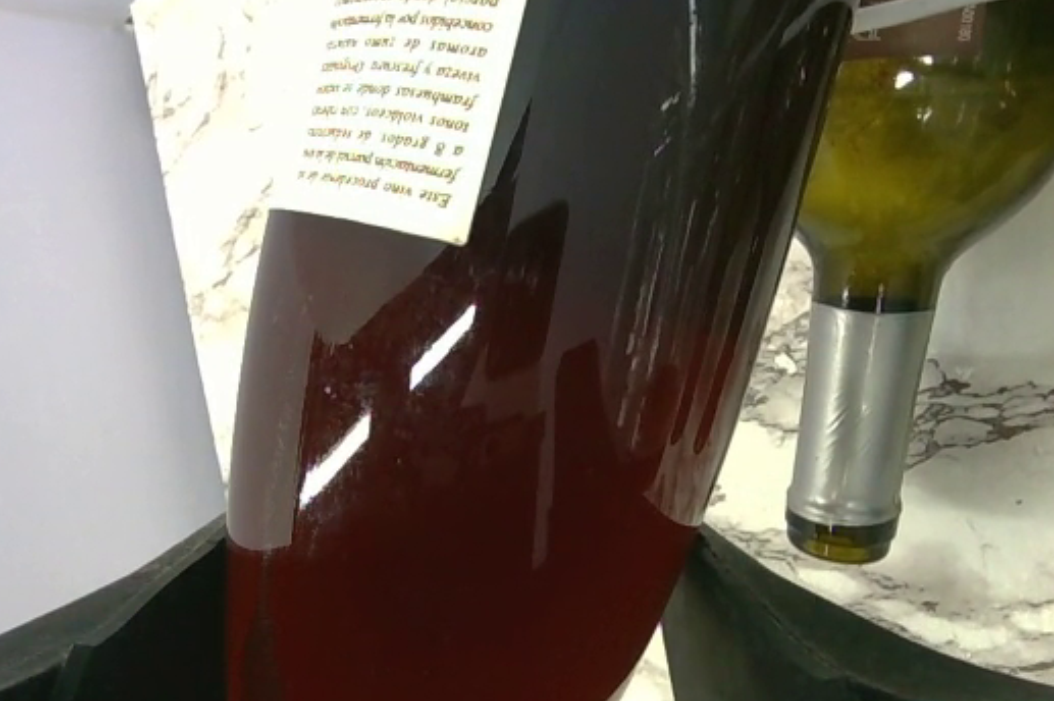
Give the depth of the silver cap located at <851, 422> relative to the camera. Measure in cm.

20.2 cm

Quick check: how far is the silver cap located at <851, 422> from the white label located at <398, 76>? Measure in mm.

163 mm

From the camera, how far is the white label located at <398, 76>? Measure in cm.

7.6 cm

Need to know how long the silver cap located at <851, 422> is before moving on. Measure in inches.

2.2 in

